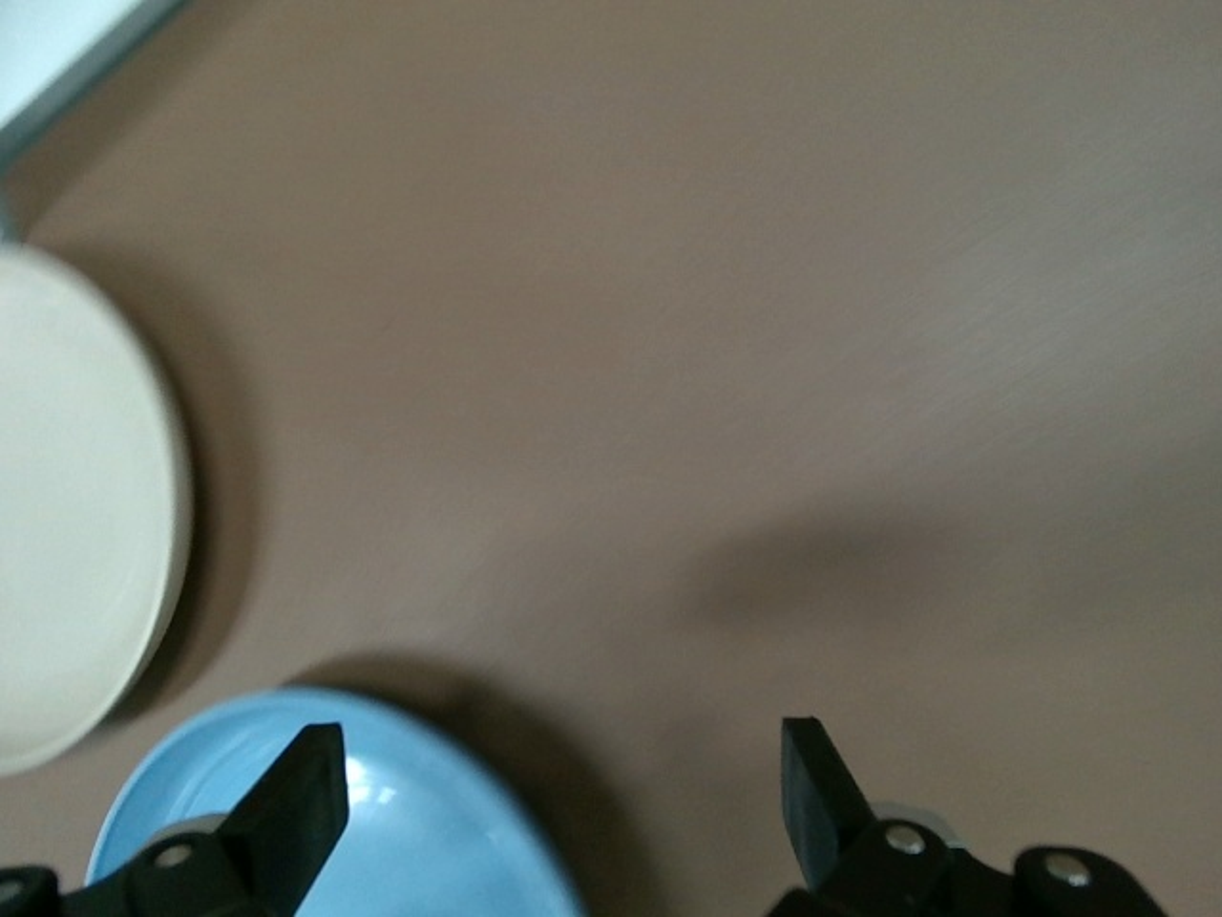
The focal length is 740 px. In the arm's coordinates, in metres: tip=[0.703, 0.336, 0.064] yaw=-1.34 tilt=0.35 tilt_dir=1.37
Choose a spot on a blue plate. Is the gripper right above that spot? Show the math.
Blue plate: pixel (440, 841)
Spot straight below the gripper: (642, 664)
Offset right in the image ≈ -0.067 m
Offset up in the image ≈ -0.059 m
Image right, in the arm's axes = (cos(yaw), sin(yaw)) = (cos(-1.34), sin(-1.34)) = (0.229, -0.973)
Image up, in the arm's axes = (-sin(yaw), cos(yaw)) = (0.973, 0.229)
Move = offset right × image right + offset up × image up = -0.067 × (0.229, -0.973) + (-0.059) × (0.973, 0.229) = (-0.073, 0.052) m
New position = tip + move = (0.703, 0.336) + (-0.073, 0.052) = (0.630, 0.388) m
Length of the move = √((-0.073)² + 0.052²) = 0.090 m
Lined up (within 0.02 m)? 0.090 ≥ 0.02, so no
